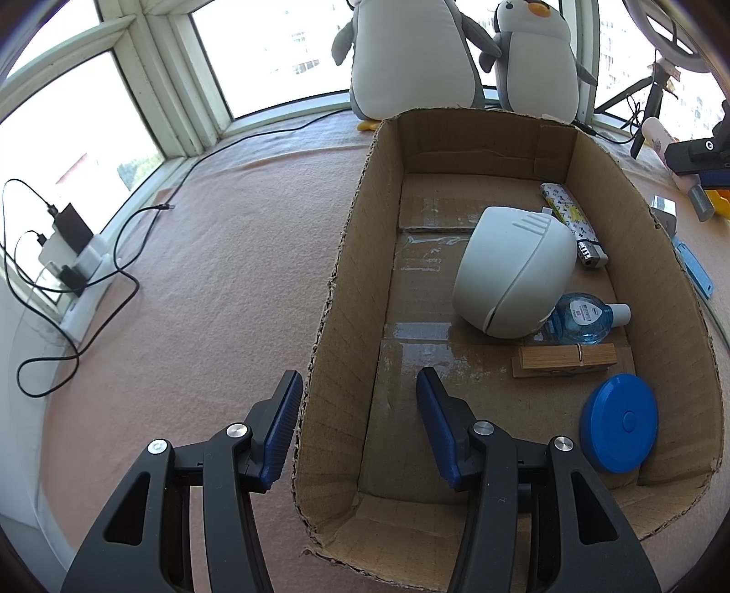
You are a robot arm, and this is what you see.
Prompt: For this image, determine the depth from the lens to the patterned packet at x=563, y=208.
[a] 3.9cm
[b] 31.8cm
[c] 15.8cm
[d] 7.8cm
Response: [c]

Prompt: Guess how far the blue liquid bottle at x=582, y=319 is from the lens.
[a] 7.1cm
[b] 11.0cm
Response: [b]

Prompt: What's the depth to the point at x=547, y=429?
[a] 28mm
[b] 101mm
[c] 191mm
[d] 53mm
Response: [b]

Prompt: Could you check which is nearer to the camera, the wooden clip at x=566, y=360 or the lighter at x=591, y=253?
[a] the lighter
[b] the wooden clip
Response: [b]

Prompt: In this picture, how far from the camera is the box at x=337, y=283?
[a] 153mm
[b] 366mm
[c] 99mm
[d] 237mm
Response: [c]

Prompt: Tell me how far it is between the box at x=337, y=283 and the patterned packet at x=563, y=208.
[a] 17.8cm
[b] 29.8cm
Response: [a]

